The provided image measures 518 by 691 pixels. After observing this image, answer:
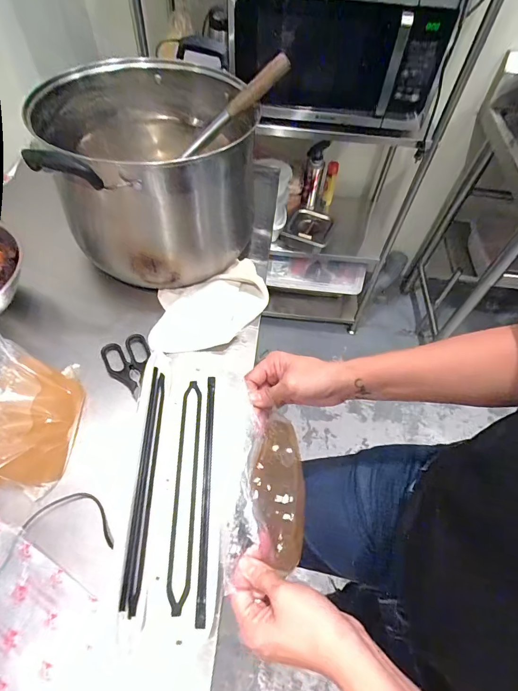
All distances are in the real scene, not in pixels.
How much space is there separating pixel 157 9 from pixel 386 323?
1.284 m

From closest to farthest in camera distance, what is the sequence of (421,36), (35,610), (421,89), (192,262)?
(35,610) < (192,262) < (421,36) < (421,89)

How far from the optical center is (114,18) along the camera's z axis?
1.225 meters

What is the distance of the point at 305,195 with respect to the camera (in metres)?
1.394

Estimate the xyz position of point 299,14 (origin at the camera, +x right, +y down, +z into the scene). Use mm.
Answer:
(85, -694, 796)

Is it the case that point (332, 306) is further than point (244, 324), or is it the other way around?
point (332, 306)

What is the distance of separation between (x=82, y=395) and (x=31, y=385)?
6.5cm

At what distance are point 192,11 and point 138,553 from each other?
4.635 feet

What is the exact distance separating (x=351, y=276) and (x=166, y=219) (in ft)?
3.183

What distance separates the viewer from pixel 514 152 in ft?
3.787

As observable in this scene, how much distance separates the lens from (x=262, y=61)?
1.016m

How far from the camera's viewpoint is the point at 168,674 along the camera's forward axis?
1.211 ft

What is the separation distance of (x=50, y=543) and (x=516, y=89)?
1591 millimetres

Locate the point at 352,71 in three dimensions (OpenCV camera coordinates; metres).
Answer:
(0.250, -0.732, 1.014)

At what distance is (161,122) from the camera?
69.7 cm

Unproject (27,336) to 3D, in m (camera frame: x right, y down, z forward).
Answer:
(-0.424, -0.016, 0.697)

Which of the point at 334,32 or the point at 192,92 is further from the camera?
the point at 334,32

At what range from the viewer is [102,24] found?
125.5 cm

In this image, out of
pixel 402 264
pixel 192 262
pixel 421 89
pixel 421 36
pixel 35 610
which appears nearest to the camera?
pixel 35 610

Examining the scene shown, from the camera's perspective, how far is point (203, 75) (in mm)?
636

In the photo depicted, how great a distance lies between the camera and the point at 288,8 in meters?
0.783

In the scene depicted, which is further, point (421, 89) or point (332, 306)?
point (332, 306)

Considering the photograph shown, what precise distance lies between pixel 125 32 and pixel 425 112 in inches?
40.52
